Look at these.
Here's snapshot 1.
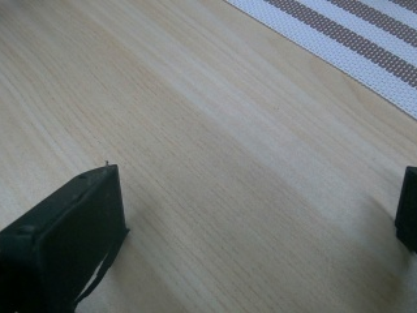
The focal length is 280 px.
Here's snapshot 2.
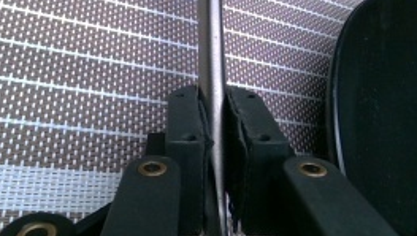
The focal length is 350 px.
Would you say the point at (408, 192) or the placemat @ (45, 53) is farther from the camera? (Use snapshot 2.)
The point at (408, 192).
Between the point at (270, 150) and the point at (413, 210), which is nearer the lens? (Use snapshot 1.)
The point at (413, 210).
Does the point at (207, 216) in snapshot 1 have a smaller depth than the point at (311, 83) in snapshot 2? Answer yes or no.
Yes.
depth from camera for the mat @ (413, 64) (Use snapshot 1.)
12.1 cm.
